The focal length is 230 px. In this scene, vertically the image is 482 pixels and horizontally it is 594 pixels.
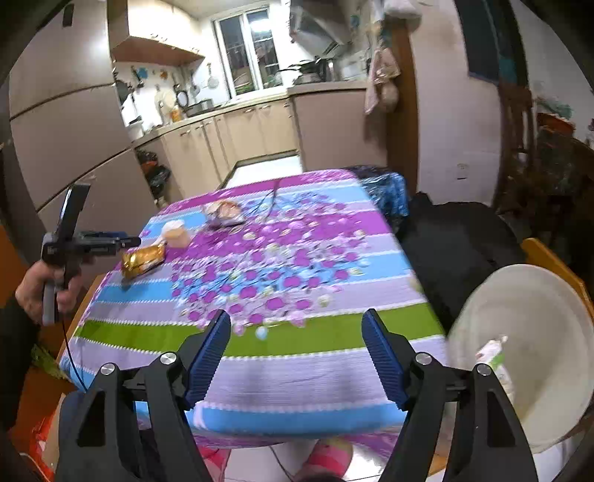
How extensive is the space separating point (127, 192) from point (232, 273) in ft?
2.578

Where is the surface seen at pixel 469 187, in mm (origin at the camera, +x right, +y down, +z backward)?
(1016, -399, -1030)

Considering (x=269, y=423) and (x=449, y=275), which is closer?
(x=269, y=423)

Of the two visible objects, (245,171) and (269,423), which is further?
(245,171)

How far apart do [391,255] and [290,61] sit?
3114 millimetres

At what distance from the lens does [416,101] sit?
760 mm

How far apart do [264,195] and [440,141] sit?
0.972 meters

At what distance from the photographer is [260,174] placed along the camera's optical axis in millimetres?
2260

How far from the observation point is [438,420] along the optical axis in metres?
0.044

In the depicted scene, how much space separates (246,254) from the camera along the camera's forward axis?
1.170ft

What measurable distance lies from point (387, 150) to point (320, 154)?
410 mm

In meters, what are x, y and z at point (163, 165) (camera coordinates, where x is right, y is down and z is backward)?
(-0.838, -0.558, -1.178)

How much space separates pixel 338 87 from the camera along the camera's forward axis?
3.105 feet

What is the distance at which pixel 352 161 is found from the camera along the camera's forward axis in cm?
123.6

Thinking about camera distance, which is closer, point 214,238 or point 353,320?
point 353,320

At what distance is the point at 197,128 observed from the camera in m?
1.558

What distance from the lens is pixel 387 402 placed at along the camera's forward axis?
161 millimetres

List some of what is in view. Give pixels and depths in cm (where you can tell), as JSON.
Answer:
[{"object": "black bag", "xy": [457, 245], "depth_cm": 73.9}, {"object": "wooden chair", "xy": [553, 260]}, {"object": "white basin", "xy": [527, 352]}, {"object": "blue bag", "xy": [388, 193], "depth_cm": 90.3}]
